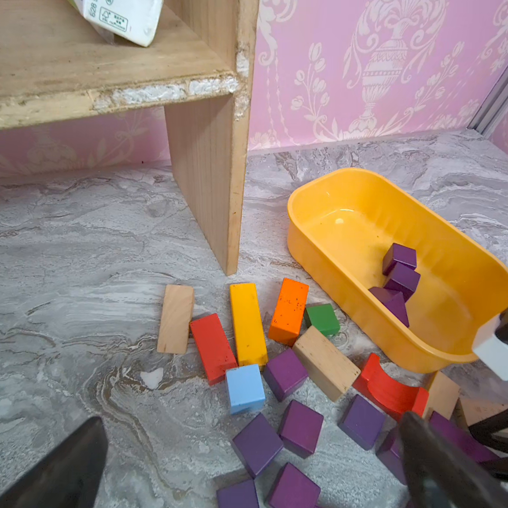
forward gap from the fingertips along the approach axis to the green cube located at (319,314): 0.20 m
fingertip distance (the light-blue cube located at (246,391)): 0.17 m
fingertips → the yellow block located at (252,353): 0.20 m
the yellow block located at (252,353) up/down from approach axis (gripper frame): down 0.12 m
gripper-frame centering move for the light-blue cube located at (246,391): left 0.01 m, then down 0.12 m
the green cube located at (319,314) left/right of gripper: right
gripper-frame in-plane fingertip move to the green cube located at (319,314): right 0.07 m, then down 0.11 m
